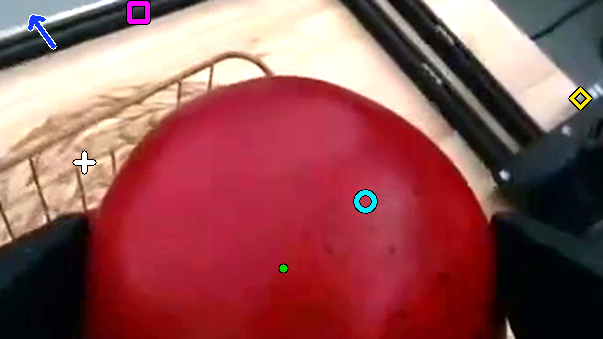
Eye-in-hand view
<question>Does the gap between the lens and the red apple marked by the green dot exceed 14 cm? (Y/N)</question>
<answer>N</answer>
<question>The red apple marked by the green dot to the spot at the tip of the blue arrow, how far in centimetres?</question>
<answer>158.2 cm</answer>
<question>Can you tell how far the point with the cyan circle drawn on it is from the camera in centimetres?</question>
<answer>8.5 cm</answer>
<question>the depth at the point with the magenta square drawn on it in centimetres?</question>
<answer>52.4 cm</answer>
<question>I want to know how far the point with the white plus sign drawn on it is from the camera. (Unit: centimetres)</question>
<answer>44.2 cm</answer>
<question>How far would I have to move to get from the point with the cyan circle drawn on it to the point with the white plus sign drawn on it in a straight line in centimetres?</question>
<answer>40.1 cm</answer>
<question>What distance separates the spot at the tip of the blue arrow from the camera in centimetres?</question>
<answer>143.4 cm</answer>
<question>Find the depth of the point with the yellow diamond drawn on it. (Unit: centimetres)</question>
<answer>67.2 cm</answer>
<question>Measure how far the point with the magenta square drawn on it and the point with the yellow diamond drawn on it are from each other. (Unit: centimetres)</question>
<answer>49.2 cm</answer>
